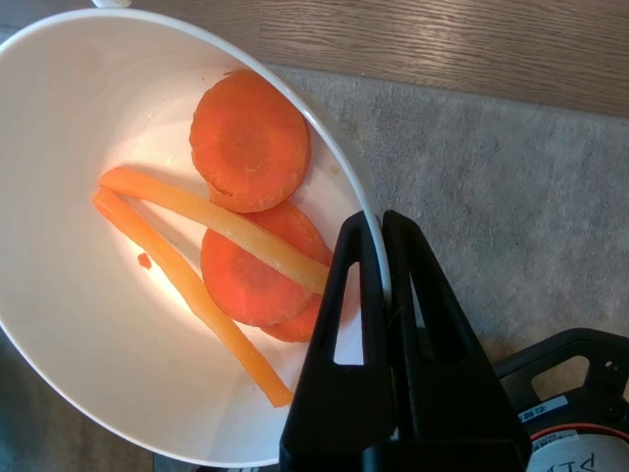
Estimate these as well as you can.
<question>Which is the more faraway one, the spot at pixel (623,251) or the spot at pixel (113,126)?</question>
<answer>the spot at pixel (623,251)</answer>
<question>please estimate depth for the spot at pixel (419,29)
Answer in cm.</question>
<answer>69.7cm</answer>
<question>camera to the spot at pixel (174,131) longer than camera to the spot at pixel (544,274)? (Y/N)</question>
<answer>N</answer>
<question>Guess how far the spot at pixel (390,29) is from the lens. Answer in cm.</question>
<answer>70.6cm</answer>
